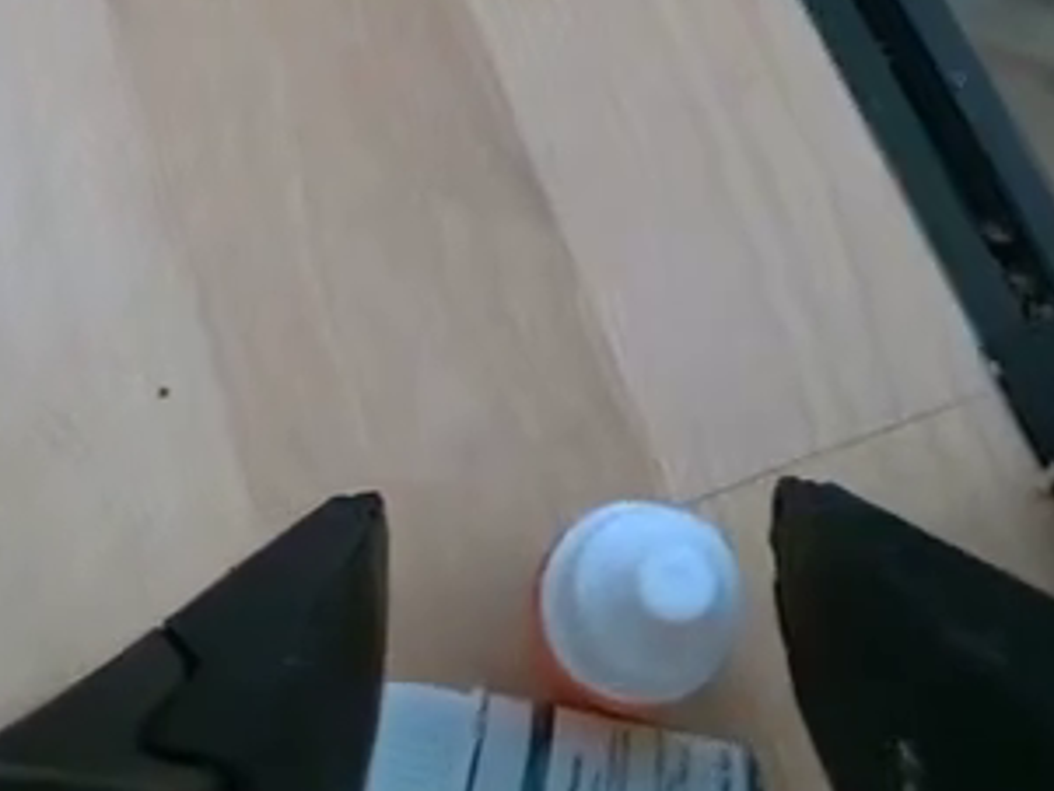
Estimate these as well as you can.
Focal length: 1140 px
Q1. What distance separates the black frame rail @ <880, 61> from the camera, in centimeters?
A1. 15.3 centimeters.

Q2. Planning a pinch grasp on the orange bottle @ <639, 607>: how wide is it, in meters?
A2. 0.017 meters.

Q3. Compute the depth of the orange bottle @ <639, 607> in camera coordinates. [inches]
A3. 3.6 inches.

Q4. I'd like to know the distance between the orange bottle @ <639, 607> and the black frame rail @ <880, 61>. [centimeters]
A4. 9.5 centimeters.

